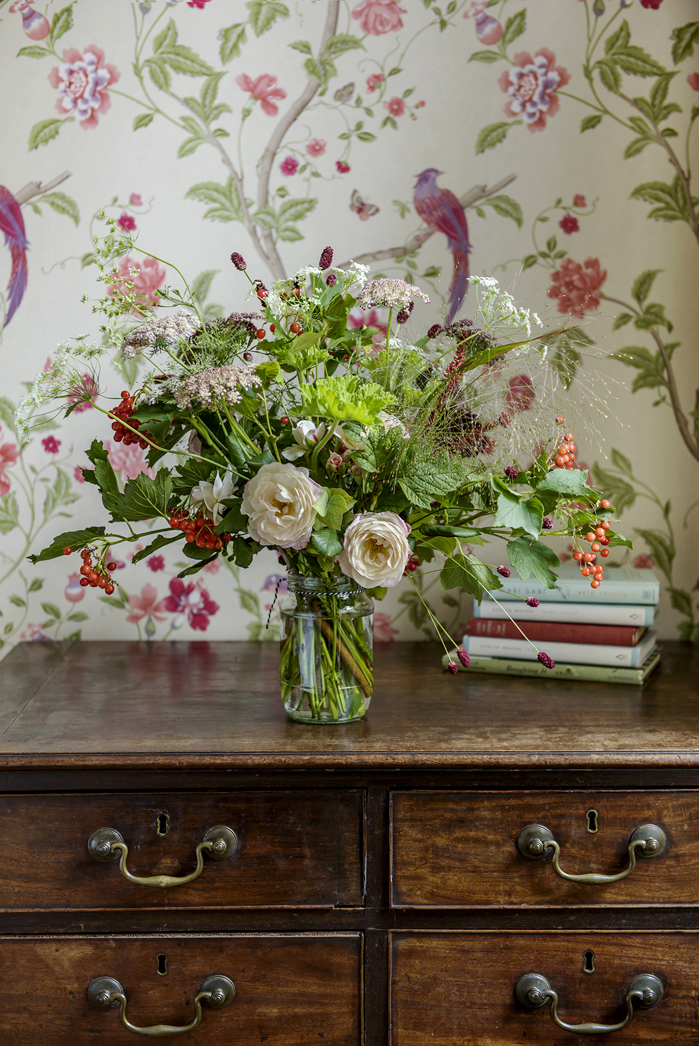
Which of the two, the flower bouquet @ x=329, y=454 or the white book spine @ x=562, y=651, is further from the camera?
white book spine

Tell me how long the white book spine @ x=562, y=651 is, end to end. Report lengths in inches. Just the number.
8.1

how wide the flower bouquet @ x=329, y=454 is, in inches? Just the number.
21.5

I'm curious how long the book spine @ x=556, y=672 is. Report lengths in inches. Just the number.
9.0

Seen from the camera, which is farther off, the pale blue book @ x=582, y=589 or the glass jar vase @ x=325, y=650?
pale blue book

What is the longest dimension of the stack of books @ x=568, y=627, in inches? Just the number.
9.2

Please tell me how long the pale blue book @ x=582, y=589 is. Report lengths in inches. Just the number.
7.8

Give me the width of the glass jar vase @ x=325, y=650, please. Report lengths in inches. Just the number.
3.5

